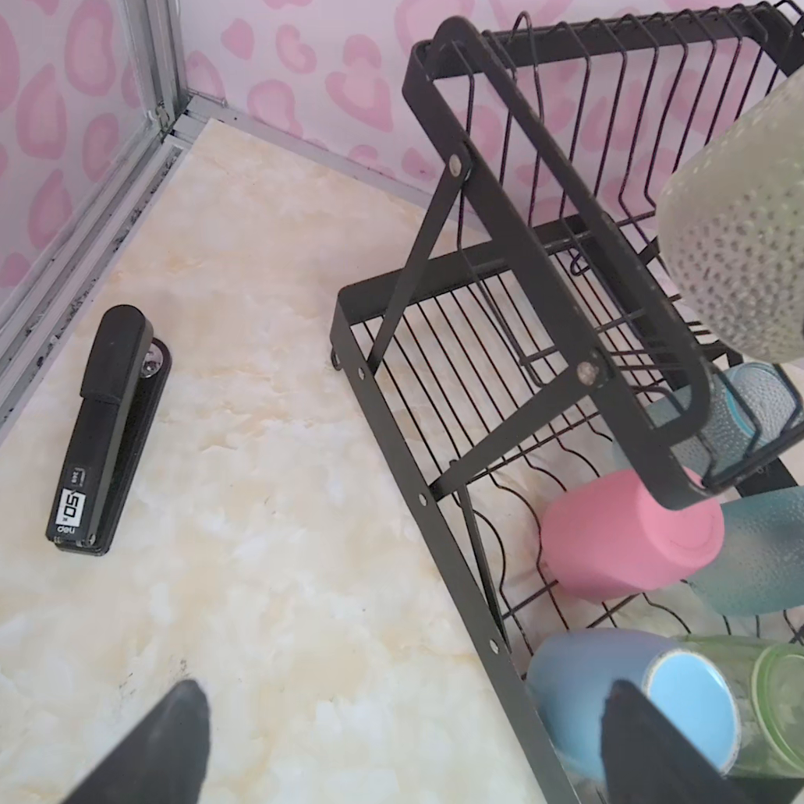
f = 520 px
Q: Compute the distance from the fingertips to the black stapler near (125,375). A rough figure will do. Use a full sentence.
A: The gap between the jaw tips and the black stapler near (125,375) is about 307mm.
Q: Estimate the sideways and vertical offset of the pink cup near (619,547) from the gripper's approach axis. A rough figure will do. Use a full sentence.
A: To center the pink cup near (619,547) on the tool axis, the gripper moves 137mm to the right and 124mm down.
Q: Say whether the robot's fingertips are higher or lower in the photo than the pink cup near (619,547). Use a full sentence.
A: The robot's fingertips are lower in the photo.
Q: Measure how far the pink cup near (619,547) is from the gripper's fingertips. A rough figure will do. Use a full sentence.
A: Measured at the fingertips, my distance to the pink cup near (619,547) is 263mm.
